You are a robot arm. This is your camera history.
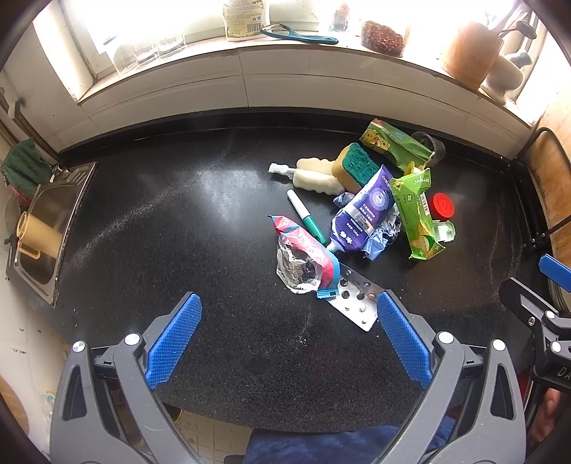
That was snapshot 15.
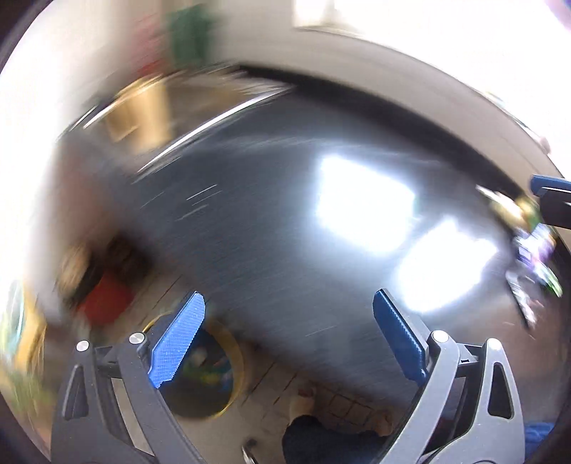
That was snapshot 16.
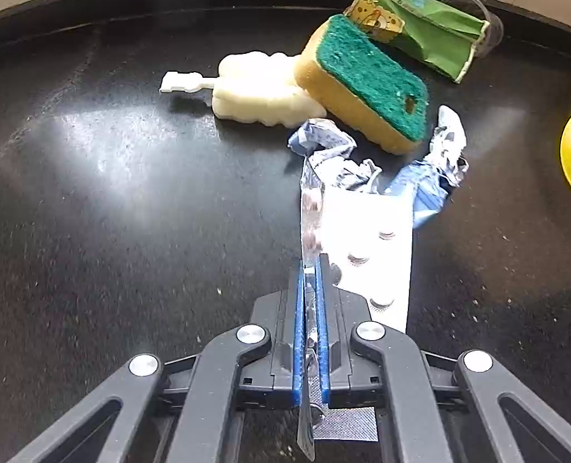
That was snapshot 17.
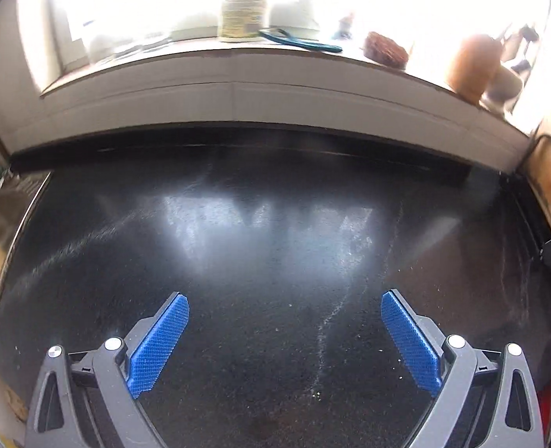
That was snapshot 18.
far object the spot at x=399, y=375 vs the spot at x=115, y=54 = The spot at x=115, y=54.
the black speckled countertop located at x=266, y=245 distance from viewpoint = 29.4 cm.
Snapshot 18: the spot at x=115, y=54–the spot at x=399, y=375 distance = 63.1 cm.
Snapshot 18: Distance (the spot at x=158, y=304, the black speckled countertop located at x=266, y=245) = 14.9 cm.
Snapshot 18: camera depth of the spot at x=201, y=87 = 32.1 cm.
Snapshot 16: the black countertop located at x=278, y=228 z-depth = 21.9 cm.
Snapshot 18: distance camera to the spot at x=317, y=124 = 37.5 cm.
